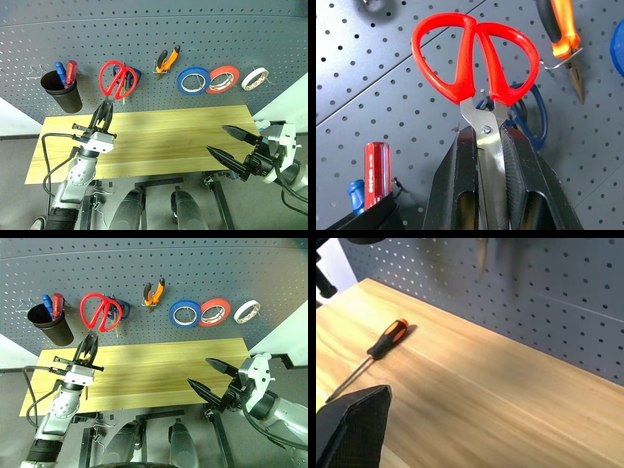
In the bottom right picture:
Prompt: How far from the camera would you say the slim screwdriver at (369, 355) is?
Response: 570 mm

Prompt: Next: pixel (603, 244) or pixel (414, 340), which is closer to the camera?
Response: Pixel (603, 244)

Prompt: As seen in the photo, which lies farther from the camera: pixel (511, 442) or pixel (472, 330)?
Response: Pixel (472, 330)

Prompt: Can you tell me which is farther away, pixel (556, 348) or pixel (354, 332)?
Response: Pixel (354, 332)

Prompt: Estimate how far from the lens pixel (496, 379) is.
Response: 489 mm

